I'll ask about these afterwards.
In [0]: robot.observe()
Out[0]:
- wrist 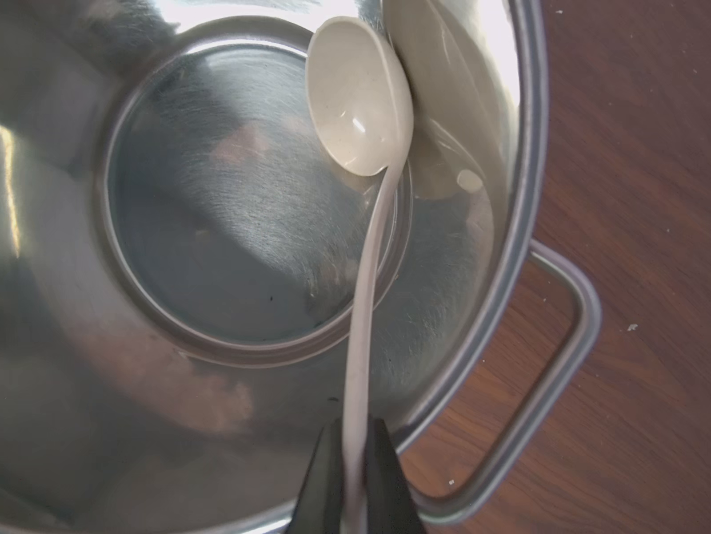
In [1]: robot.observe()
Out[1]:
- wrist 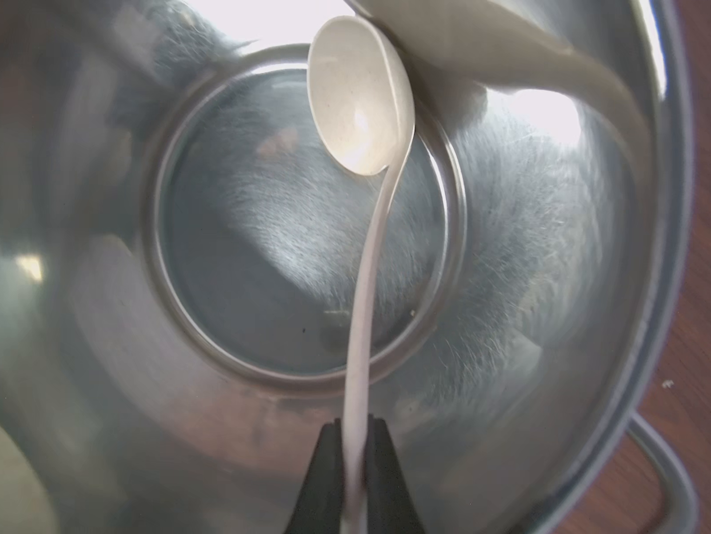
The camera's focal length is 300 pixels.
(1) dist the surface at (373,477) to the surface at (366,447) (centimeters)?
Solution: 1.0 cm.
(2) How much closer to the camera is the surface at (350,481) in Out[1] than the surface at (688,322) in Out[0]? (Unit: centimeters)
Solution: 22.3 cm.
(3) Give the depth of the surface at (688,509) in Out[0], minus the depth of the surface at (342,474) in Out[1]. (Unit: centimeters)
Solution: 23.2 cm.
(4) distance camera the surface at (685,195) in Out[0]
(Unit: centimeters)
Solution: 29.1 cm.
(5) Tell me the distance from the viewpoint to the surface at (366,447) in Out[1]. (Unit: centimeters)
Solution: 7.9 cm.
